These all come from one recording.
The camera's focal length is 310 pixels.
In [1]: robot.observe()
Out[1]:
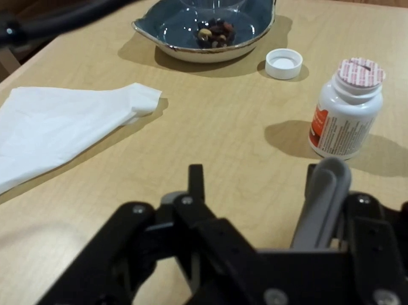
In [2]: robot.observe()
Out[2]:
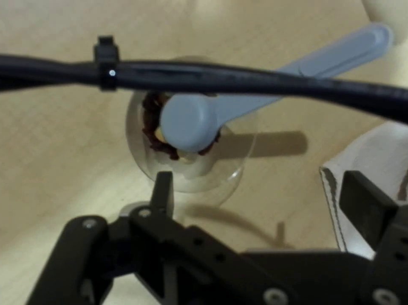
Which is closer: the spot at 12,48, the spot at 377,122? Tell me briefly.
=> Pretty sure it's the spot at 12,48.
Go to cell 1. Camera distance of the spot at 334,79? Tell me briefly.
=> 266 mm, roughly.
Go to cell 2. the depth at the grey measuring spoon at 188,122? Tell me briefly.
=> 204 mm from the camera.
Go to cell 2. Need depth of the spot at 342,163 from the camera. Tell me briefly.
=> I'd say 321 mm.
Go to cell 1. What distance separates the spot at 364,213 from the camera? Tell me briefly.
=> Around 116 mm.
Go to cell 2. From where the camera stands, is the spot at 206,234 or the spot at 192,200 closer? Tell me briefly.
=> The spot at 206,234, I think.
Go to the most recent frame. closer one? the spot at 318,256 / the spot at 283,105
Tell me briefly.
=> The spot at 318,256, it seems.
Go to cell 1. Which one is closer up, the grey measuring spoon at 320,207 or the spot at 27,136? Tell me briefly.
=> The grey measuring spoon at 320,207 is closer to the camera.
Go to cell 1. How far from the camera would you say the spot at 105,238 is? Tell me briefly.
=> I'd say 99 mm.
